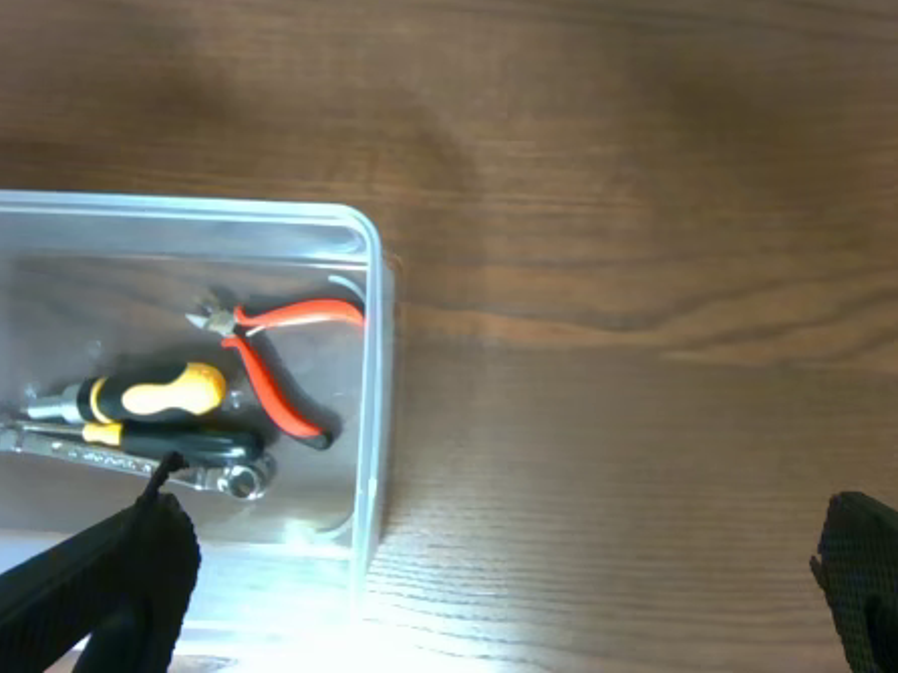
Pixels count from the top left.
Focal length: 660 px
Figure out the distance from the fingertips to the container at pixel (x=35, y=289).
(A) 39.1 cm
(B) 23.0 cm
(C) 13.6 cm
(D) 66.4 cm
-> A
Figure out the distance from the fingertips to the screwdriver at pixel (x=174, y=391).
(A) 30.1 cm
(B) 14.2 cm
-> A
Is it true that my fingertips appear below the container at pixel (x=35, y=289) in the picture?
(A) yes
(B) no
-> A
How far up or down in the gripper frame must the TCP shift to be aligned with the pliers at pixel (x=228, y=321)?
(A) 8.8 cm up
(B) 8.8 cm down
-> B
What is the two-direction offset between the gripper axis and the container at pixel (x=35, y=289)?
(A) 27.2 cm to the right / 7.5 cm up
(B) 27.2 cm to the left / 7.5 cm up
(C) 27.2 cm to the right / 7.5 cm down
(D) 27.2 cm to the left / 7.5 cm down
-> D
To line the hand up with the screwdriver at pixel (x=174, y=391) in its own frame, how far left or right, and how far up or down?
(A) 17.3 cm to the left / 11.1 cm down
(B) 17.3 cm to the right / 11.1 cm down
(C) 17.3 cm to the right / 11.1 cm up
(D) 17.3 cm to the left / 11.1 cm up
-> A
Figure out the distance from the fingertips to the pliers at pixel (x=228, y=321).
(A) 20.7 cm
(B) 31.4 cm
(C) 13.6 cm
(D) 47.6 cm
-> B
